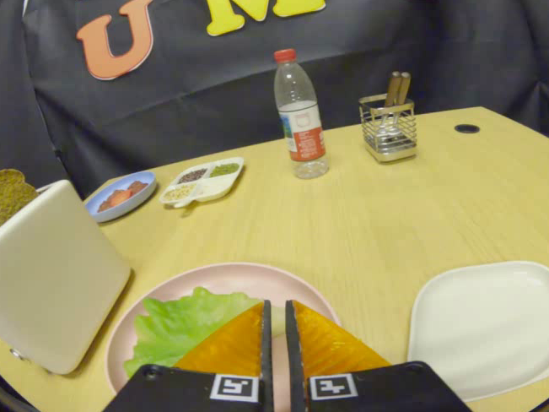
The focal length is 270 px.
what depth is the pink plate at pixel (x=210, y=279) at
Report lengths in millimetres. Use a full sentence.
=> The range from the camera to the pink plate at pixel (x=210, y=279) is 268 mm.
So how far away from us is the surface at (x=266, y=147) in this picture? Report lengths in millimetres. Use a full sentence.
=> The distance from the camera to the surface at (x=266, y=147) is 693 mm.
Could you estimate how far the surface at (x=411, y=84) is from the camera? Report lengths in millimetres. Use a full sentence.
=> The camera sees the surface at (x=411, y=84) at a depth of 659 mm.
